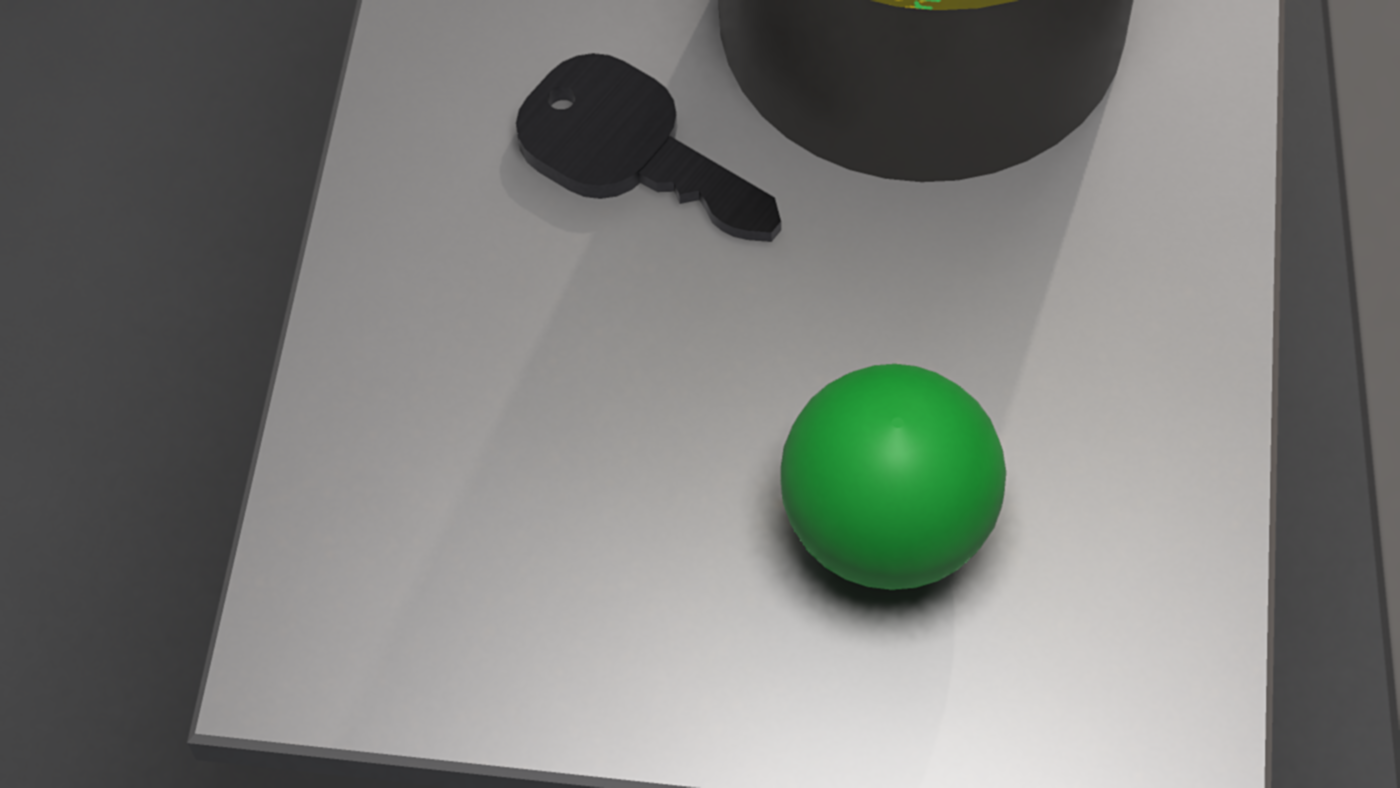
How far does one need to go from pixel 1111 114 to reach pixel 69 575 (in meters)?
0.230

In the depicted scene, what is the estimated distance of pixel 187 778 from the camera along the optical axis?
1.575 ft

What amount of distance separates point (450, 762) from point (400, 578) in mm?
27

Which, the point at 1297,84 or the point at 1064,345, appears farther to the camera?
the point at 1297,84

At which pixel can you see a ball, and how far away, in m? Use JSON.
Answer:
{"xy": [893, 476], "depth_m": 0.320}

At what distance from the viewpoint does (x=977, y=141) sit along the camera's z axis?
365 millimetres

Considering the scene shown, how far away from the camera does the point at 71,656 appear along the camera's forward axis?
0.492 meters

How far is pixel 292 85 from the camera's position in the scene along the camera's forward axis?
55.5 centimetres

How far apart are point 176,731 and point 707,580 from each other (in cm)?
17.6

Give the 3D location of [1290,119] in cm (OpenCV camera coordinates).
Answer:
(12.3, -5.7, 54.5)

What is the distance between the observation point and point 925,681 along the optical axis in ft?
1.102

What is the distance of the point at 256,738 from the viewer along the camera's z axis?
0.334m

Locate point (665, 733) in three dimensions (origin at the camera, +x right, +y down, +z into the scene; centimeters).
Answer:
(-0.4, 4.3, 33.3)

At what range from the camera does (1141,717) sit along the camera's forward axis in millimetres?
333

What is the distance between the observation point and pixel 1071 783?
0.329 metres

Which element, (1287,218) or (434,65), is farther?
(1287,218)

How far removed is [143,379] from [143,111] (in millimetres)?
65

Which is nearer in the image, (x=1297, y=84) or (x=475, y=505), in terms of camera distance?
(x=475, y=505)
